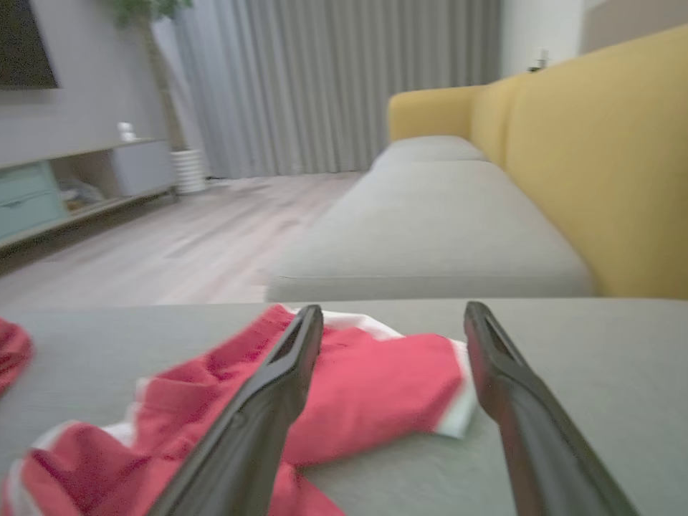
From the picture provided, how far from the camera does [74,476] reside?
166 mm

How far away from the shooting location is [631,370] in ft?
0.803

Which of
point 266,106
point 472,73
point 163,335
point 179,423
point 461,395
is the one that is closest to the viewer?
point 179,423

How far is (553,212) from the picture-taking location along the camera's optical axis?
0.800m

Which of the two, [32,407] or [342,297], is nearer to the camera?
[32,407]

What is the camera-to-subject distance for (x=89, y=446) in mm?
174

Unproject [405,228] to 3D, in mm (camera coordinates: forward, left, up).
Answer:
(671, -117, 56)

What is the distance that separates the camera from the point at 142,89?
3144 mm

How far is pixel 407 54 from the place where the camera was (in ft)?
10.409

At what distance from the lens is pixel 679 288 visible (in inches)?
17.01

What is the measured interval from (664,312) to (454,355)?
0.276 metres

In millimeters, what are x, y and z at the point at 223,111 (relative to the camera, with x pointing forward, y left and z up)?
(3701, 1147, 1413)

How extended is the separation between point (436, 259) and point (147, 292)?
127.3 cm

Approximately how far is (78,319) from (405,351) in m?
0.431

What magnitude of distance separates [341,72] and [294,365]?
3684mm

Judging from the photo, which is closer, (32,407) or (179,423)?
(179,423)

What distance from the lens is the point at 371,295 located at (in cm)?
56.6

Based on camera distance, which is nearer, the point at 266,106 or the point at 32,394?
the point at 32,394

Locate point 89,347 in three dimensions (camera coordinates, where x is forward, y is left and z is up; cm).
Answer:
(38.8, 26.2, -9.3)

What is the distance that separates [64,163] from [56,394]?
8.994 feet

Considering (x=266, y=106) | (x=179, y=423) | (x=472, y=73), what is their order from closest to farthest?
1. (x=179, y=423)
2. (x=472, y=73)
3. (x=266, y=106)

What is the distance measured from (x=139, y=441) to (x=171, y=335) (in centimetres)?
21.2

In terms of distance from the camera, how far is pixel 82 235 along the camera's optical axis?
240.1 cm
